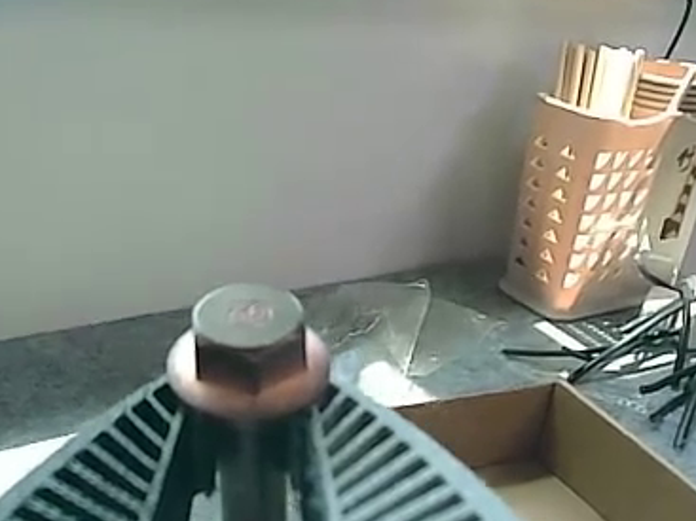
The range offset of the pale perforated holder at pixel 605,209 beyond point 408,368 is eighty-seven millimetres.
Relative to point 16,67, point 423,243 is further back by two hundred forty-five millimetres.
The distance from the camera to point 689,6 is seven hundred fifty millimetres.
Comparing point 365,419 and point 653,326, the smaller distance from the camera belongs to point 365,419.
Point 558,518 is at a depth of four hundred forty-four millimetres.
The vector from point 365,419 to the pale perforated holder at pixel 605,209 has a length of five hundred sixty millimetres.
